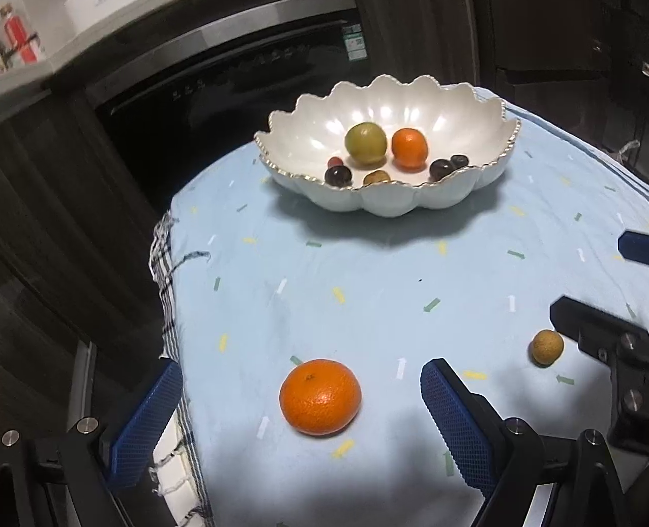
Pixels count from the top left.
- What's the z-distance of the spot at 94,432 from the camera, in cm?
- It's roughly 5.6 cm from the lens.
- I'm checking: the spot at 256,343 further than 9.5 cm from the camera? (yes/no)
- yes
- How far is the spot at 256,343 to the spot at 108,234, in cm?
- My estimate is 45.9 cm.
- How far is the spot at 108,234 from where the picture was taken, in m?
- Around 0.484 m.
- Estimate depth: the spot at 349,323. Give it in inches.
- Roughly 8.4 in.
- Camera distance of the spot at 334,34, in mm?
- Depth: 516 mm.
